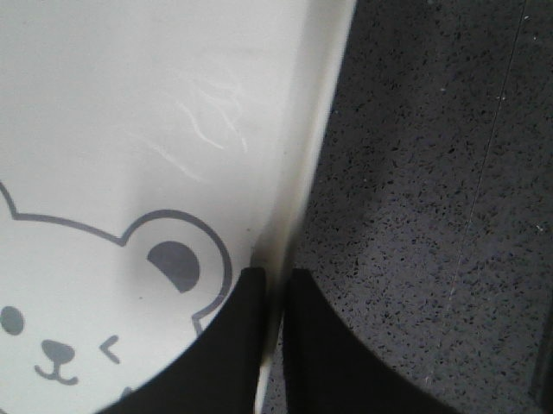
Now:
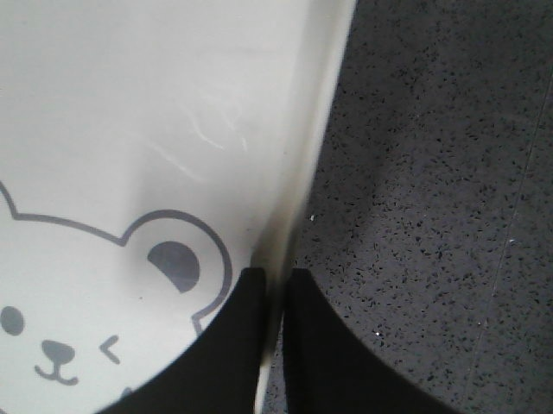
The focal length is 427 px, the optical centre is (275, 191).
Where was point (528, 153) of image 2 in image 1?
out of view
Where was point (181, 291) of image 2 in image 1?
moved
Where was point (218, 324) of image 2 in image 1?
on the gripper
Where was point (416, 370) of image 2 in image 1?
[437, 152]
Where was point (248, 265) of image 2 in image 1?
moved
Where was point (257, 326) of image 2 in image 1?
on the gripper
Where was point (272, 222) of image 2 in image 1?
moved
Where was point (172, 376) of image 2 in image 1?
on the gripper
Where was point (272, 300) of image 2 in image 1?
on the gripper
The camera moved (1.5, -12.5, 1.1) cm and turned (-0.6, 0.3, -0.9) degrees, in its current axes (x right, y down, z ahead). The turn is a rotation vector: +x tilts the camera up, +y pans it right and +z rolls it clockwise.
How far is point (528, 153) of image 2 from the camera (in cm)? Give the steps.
Match in image 1: out of view, so can't triangulate
Depth by eye: about 24.4 cm
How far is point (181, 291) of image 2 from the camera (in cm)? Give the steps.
Match in image 1: it moved, so can't triangulate
Depth by eye: about 13.3 cm
